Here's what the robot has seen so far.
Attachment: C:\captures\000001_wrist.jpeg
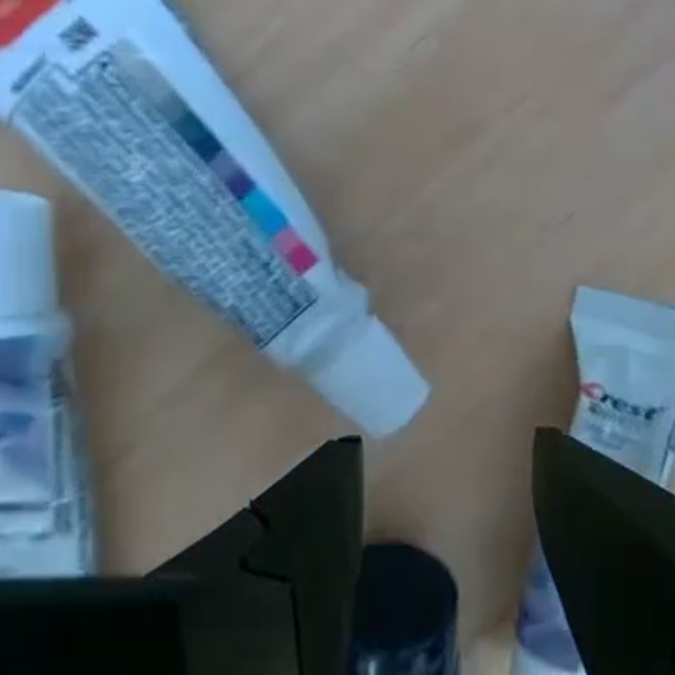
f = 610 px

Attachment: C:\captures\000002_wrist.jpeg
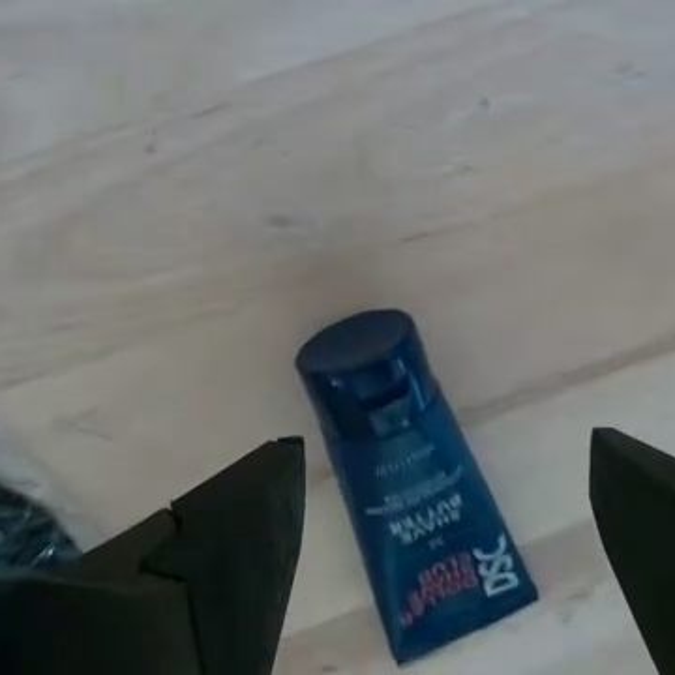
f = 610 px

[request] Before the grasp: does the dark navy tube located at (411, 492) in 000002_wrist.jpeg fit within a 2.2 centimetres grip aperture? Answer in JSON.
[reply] {"answer": false}
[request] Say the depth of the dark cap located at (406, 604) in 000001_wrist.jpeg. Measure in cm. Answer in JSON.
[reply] {"answer_cm": 12.7}
